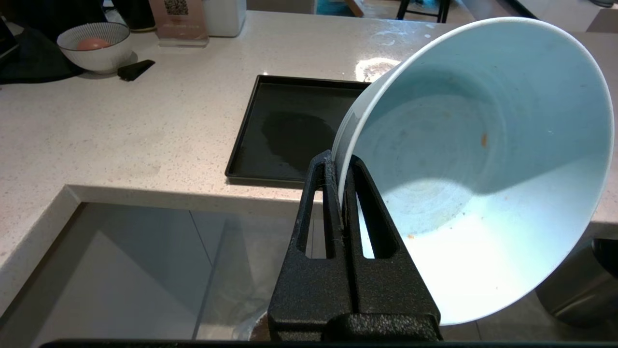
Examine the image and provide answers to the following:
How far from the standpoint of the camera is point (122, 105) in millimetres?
509

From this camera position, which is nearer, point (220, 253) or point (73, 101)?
point (73, 101)

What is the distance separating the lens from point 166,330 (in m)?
0.76

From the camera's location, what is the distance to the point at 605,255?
993 millimetres

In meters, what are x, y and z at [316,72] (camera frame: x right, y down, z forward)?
(0.021, -0.204, 0.602)

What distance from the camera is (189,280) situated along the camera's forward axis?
0.88m

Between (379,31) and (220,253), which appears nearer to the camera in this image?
(379,31)

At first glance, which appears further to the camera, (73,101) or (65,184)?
(73,101)

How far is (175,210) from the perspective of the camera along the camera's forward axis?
76.4 centimetres

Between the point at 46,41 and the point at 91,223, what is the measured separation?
13.39 inches

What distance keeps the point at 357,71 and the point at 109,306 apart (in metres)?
0.61

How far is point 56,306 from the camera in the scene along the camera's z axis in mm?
418

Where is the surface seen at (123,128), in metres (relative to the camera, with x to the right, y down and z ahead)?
(-0.273, -0.075, 0.469)

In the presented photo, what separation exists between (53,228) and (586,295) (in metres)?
1.40

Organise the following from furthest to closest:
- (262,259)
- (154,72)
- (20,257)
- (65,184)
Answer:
(262,259)
(154,72)
(65,184)
(20,257)

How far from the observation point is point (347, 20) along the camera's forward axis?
784mm

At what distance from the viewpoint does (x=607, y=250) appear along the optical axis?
3.286ft

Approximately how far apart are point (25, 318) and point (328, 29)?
0.74 meters

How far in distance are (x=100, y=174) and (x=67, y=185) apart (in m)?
0.04

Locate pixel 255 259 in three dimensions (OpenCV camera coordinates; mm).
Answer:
(-195, 313, 1210)

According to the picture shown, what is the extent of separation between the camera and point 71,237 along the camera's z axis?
1.425 ft

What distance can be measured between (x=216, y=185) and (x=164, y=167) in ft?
0.26

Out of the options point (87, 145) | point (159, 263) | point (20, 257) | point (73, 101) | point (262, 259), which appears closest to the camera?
point (20, 257)
